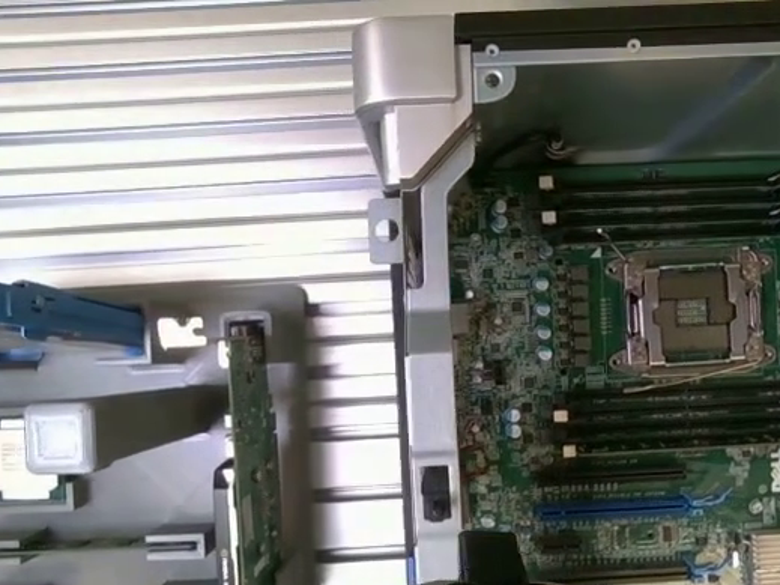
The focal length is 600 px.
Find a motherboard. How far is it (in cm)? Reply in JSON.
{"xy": [690, 349], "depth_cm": 35.5}
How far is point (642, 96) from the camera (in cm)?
25.4
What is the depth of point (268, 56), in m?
0.38
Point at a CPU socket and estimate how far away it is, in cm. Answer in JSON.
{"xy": [693, 301], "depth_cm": 35.6}
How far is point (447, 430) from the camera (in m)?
0.21
